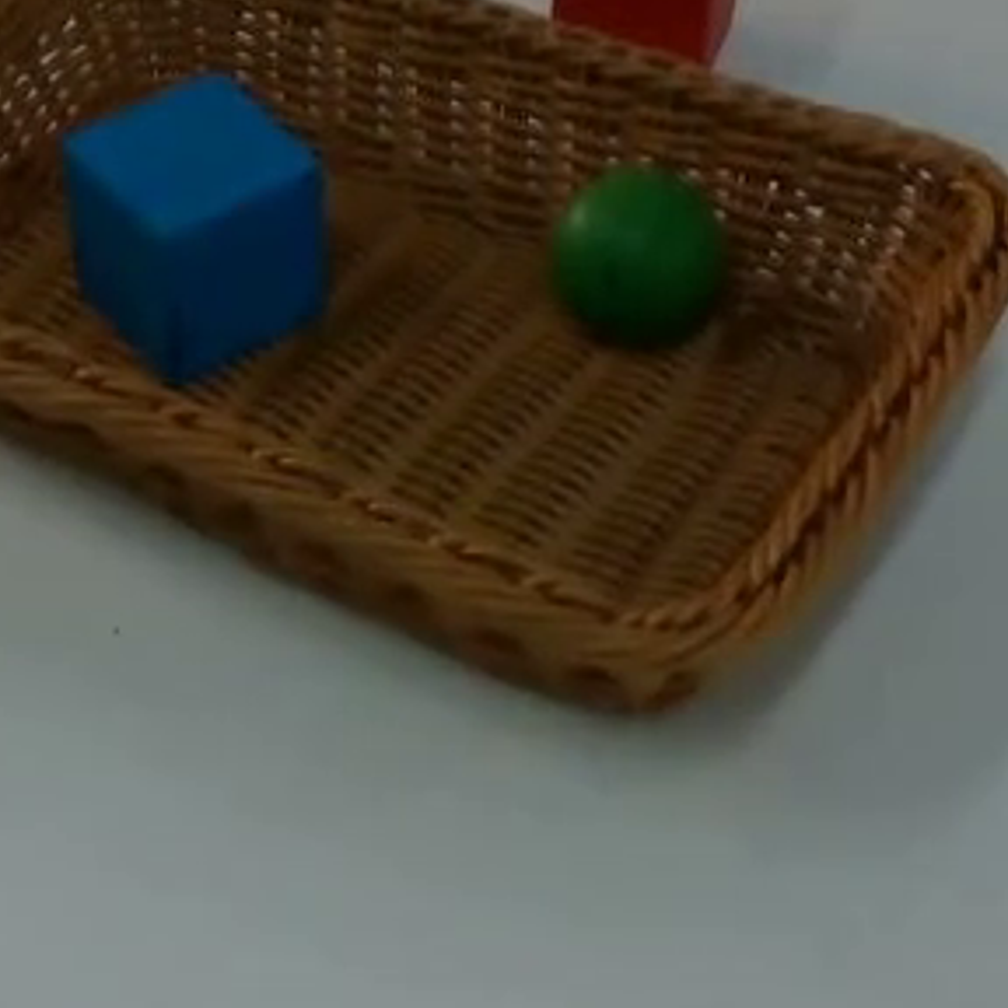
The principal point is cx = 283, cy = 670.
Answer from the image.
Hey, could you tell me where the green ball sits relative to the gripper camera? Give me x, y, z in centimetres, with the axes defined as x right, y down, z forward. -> (9.1, -11.1, 54.1)
